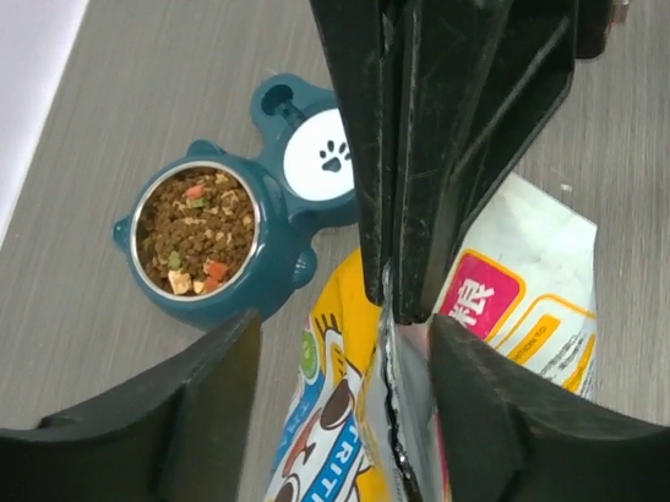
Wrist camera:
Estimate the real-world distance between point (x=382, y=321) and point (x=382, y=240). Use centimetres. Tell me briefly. The distance from point (x=382, y=321) to point (x=382, y=240) is 2.3cm.
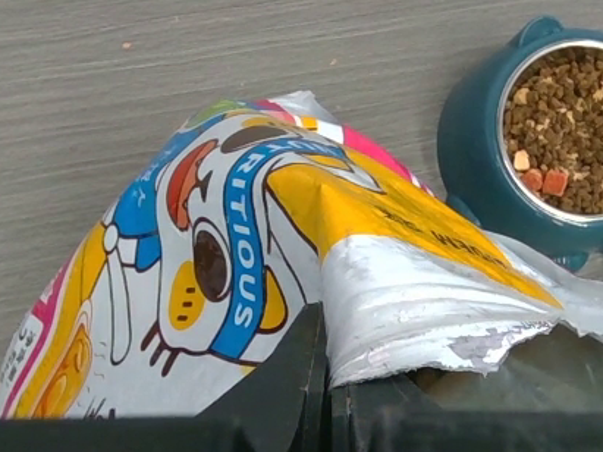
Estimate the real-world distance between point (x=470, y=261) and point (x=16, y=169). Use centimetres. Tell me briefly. The distance from point (x=470, y=261) to point (x=16, y=169) is 36.7cm.
